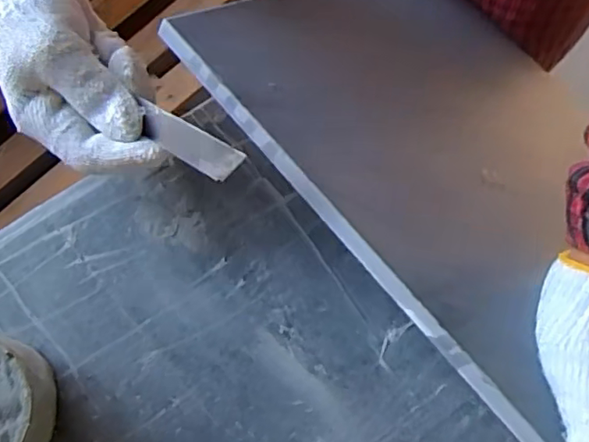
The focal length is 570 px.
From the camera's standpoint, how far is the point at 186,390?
0.324 metres

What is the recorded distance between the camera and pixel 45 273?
33.7cm

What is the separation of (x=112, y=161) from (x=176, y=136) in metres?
0.039

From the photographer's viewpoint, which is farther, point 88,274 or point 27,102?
point 88,274

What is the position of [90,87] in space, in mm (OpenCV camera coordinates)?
(-104, -68, 281)

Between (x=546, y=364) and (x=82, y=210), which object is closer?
(x=546, y=364)

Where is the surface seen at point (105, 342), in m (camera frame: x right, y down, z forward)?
(-0.115, 0.074, 0.330)

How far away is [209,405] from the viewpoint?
322 mm

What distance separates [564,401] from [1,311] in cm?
30.9

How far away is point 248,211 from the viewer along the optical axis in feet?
1.179

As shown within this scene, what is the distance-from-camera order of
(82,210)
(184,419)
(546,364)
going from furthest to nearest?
(82,210), (184,419), (546,364)

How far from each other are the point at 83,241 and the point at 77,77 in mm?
111

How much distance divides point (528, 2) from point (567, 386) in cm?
31.8

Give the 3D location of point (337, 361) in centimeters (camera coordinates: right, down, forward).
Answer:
(2.4, 8.3, 33.6)

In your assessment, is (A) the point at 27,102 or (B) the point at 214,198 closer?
(A) the point at 27,102

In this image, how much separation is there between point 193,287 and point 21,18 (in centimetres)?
17.4

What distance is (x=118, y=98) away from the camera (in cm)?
28.6

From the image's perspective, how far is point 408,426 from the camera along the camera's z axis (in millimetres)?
328

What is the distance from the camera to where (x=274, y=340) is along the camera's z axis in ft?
1.104

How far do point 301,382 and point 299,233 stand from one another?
3.55 inches

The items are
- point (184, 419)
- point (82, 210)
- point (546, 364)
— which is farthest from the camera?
point (82, 210)

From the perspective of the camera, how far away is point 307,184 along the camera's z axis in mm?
284

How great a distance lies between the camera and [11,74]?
11.22 inches
